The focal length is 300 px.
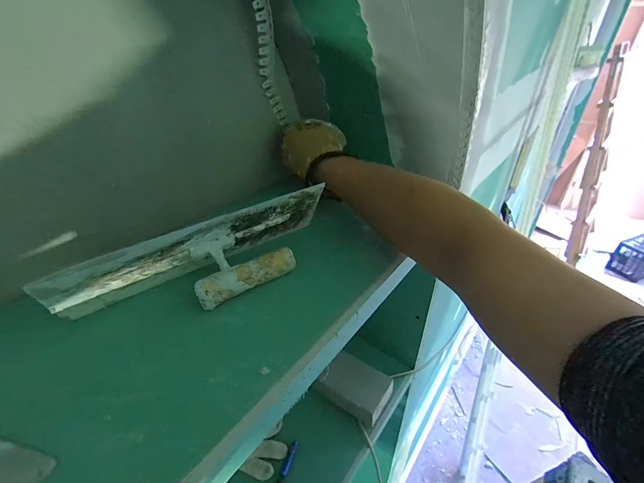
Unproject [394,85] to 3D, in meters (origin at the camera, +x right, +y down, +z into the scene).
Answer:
(0.103, -0.219, 0.425)

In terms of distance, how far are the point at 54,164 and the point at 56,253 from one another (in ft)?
0.325

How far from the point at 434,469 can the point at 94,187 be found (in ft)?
7.394

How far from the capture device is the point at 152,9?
1.187 feet

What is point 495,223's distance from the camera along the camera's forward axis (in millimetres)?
272

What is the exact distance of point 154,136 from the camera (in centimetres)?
42.0

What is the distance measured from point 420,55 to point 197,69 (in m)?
0.301

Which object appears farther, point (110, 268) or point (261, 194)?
point (261, 194)

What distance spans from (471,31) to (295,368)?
0.379 m

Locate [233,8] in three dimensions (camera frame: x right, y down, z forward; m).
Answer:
(-0.118, -0.309, 0.401)

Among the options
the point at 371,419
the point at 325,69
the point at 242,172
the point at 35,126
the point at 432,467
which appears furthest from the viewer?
the point at 432,467

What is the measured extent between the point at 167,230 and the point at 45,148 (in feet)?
0.552

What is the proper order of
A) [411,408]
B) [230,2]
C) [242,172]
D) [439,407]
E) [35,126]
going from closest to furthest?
[35,126] < [230,2] < [242,172] < [411,408] < [439,407]

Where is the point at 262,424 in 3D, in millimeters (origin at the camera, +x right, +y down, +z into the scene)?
(-46, 142, 234)

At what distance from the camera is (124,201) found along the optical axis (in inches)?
15.88

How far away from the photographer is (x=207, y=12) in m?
0.393

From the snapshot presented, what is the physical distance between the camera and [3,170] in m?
0.297

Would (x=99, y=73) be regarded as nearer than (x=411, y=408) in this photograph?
Yes

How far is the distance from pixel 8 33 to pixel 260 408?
16.13 inches

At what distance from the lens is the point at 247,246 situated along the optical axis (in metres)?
0.397

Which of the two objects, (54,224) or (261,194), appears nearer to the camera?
(54,224)

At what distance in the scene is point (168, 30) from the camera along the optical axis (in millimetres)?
382

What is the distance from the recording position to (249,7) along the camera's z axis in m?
0.405
